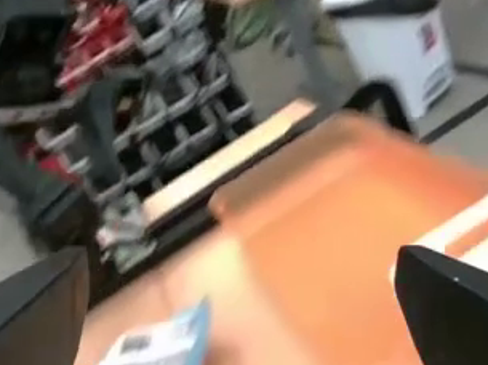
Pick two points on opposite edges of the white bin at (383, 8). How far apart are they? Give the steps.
True span ≈ 38.0 cm
Edges: (353, 60), (440, 13)
Apparent span = sqrt((440 - 353)^2 + (60 - 13)^2) = 99 px
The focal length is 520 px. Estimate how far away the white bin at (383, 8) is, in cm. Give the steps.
Distance from the camera = focal length * true span / apparent span = 520 * 38.0 / 99 = 199.6 cm
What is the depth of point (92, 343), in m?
0.592
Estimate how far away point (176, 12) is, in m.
2.164
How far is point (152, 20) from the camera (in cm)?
214.2
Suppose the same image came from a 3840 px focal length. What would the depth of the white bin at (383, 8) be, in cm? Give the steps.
Distance from the camera = focal length * true span / apparent span = 3840 * 38.0 / 99 = 1473.9 cm
